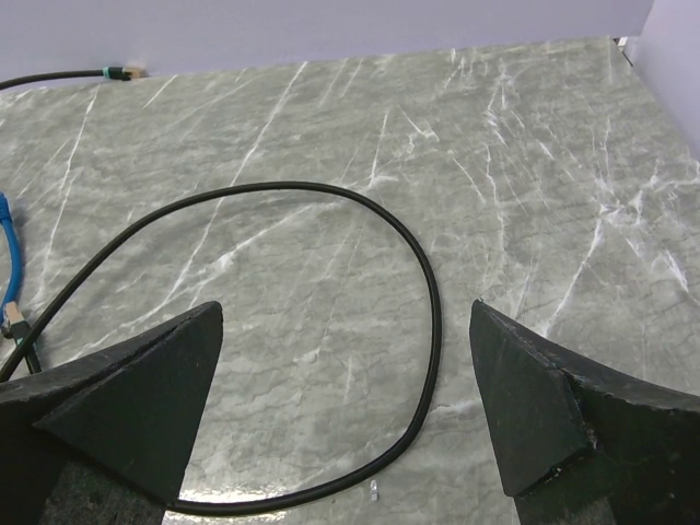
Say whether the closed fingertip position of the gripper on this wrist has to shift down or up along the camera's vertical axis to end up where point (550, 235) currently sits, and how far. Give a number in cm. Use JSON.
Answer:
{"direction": "up", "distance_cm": 3.6}

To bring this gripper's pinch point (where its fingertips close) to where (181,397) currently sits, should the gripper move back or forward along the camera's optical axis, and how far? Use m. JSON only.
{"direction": "back", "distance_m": 0.033}

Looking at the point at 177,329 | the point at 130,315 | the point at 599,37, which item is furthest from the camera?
the point at 599,37

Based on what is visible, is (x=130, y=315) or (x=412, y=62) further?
(x=412, y=62)

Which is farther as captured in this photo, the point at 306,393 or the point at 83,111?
the point at 83,111

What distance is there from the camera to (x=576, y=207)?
31.7cm

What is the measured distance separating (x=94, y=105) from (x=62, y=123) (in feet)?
0.12

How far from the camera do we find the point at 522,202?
1.065ft

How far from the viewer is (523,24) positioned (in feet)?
1.46

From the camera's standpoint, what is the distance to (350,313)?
28.3cm

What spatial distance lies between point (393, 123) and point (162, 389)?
339 mm

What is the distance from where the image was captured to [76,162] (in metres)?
0.41

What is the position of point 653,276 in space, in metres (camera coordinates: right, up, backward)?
(0.192, -0.010, -0.277)

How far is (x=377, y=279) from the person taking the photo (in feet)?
0.97

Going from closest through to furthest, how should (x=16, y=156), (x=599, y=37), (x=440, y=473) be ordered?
(x=440, y=473) < (x=16, y=156) < (x=599, y=37)

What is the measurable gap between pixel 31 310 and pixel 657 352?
0.42m

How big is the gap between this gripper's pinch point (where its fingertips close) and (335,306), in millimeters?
138

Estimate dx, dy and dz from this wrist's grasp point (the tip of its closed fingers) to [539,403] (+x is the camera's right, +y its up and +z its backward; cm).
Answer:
(4.4, -1.2, 5.8)

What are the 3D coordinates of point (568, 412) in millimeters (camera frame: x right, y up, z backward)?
(38, -28, -78)

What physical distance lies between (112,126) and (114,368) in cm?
43.3

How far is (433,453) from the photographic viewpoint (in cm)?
22.8

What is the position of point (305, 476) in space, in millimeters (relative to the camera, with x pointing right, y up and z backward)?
(-28, -114, -227)

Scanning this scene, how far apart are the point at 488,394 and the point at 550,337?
15.4 centimetres

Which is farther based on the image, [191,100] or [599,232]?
[191,100]

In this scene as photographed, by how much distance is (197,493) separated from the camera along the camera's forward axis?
227 millimetres

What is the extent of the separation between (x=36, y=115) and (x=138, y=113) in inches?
4.74

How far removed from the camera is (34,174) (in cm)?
40.2
